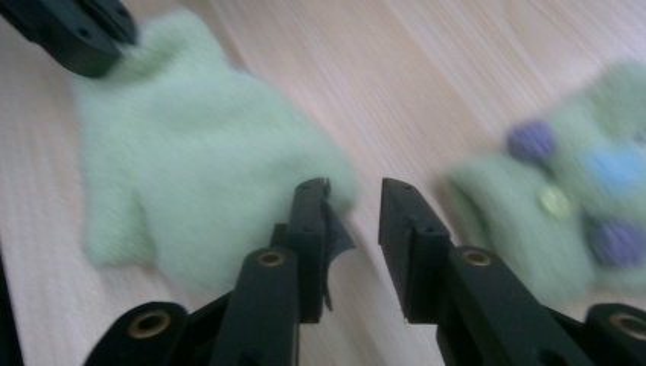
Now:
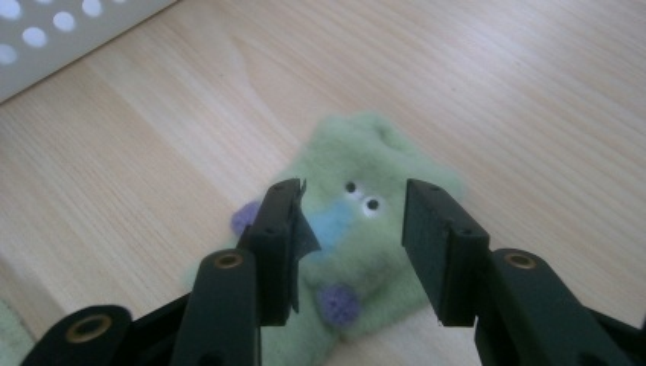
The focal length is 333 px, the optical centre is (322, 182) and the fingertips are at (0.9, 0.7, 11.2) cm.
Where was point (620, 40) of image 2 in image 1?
out of view
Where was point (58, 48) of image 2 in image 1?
out of view
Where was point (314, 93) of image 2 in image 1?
[570, 46]
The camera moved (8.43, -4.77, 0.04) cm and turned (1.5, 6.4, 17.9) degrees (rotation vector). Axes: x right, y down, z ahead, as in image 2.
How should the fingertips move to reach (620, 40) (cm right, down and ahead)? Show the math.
Match in image 1: out of view, so can't triangulate
Estimated depth: about 20.7 cm
Right of the camera: about 18.7 cm
Down from the camera: about -8.9 cm
Offset = (right, down, depth) - fingertips = (18.7, -8.9, 20.7) - (0.9, 0.7, 11.2) = (17.8, -9.6, 9.5) cm
Between the fingers? no
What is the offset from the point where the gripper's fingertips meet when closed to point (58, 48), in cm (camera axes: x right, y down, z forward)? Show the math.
Match in image 1: out of view, so can't triangulate
Estimated depth: about 16.3 cm
Right of the camera: about -13.1 cm
Down from the camera: about -6.7 cm
Offset = (right, down, depth) - fingertips = (-13.1, -6.7, 16.3) - (0.9, 0.7, 11.2) = (-14.0, -7.4, 5.1) cm
Between the fingers? no
